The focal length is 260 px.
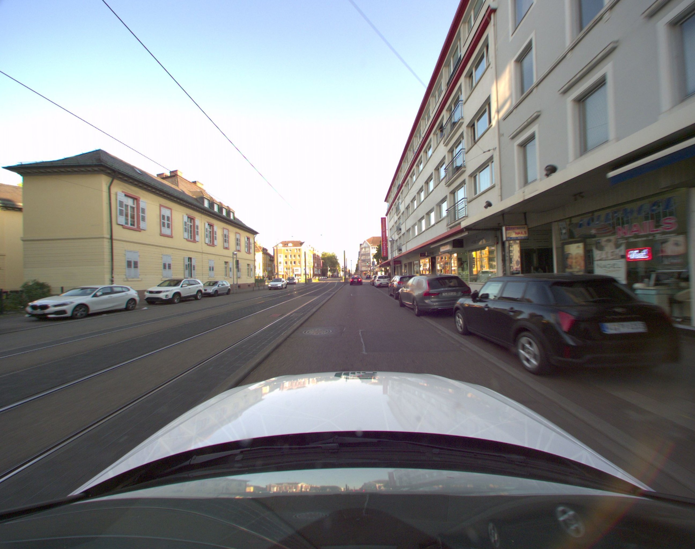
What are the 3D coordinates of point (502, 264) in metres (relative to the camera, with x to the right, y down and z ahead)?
(6.60, -0.35, 11.45)

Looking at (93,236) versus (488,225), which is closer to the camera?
(488,225)

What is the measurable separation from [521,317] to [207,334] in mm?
7056

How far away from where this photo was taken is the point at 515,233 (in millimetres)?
8710

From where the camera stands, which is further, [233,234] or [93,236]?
[233,234]

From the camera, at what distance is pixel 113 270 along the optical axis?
17.7m

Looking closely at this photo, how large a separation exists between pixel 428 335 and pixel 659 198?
616 centimetres

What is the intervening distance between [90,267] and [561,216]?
25468mm

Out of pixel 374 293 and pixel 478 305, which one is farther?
pixel 374 293

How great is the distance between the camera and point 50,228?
17.2 meters

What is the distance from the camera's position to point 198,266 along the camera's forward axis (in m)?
27.3

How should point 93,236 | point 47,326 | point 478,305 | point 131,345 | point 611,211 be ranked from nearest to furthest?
1. point 478,305
2. point 131,345
3. point 611,211
4. point 47,326
5. point 93,236

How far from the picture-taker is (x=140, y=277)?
19945 millimetres

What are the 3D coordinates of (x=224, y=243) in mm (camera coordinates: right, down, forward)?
(-16174, -3687, 32940)

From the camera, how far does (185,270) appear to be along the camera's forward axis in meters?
25.2

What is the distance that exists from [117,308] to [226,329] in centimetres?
1067

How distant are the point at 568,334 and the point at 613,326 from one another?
1.78 ft

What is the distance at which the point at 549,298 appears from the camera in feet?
12.5

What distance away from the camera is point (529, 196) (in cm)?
698

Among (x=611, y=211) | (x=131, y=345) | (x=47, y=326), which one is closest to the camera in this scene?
(x=131, y=345)

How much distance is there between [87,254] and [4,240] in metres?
17.3

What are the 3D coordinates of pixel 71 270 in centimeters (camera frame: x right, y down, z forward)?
(-1850, -18, 1713)

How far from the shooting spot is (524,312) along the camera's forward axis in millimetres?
4011
